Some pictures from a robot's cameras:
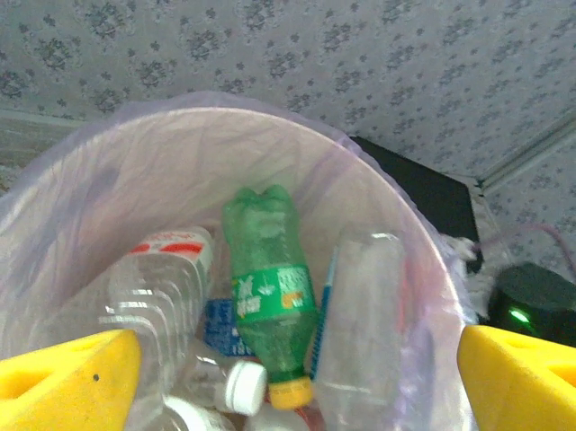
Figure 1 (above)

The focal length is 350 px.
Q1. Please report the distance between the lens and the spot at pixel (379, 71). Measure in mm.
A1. ~562 millimeters

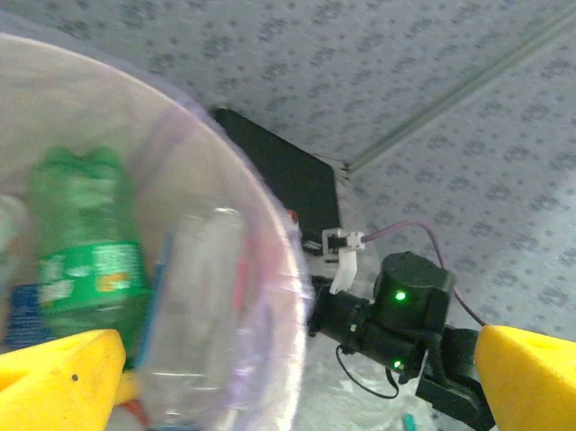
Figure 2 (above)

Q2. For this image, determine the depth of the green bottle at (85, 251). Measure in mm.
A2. ~204 millimeters

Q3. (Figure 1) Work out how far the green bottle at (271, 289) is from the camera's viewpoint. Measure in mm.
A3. ~244 millimeters

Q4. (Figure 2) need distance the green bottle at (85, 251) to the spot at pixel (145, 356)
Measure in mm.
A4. ~70 millimeters

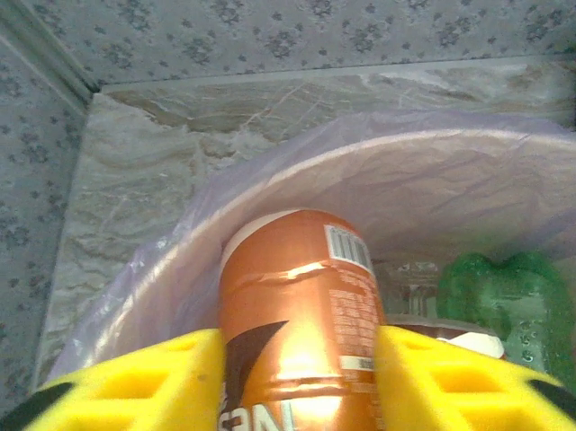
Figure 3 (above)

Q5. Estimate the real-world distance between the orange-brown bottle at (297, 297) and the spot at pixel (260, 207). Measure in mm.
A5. ~43 millimeters

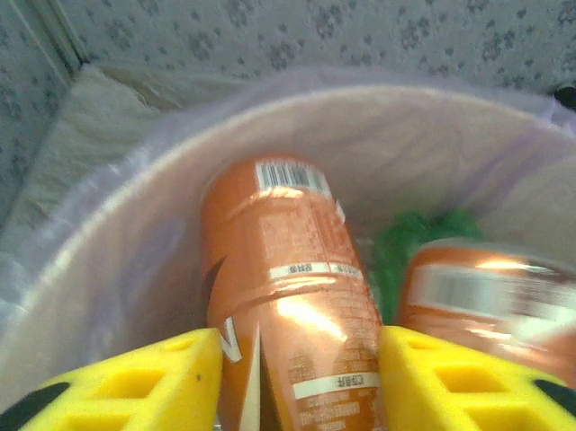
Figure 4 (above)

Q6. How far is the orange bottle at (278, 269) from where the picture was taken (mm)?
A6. ~100 millimeters

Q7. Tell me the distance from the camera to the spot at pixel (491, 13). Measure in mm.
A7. ~432 millimeters

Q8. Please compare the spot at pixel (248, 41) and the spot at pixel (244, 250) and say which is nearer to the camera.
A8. the spot at pixel (244, 250)

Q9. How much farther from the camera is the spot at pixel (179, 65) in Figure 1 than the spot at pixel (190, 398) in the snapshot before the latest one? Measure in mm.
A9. 422 millimeters

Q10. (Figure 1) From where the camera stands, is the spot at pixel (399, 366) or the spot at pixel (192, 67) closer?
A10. the spot at pixel (399, 366)

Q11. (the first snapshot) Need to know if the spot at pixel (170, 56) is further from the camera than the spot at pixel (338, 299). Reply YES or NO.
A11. YES

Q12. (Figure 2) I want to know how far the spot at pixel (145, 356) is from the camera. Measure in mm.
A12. ~202 millimeters

